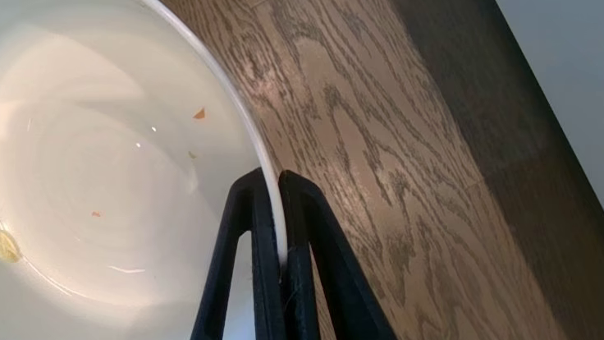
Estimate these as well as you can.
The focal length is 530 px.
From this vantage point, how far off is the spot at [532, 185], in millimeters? Somewhere near 673 millimeters.
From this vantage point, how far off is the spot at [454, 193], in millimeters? Somewhere near 657 millimeters.
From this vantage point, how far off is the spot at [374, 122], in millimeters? Somewhere near 649 millimeters.
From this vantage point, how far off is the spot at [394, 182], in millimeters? Somewhere near 647 millimeters.
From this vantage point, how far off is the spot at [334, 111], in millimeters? Somewhere near 643 millimeters.
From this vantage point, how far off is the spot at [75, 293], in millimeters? Somewhere near 174 millimeters.
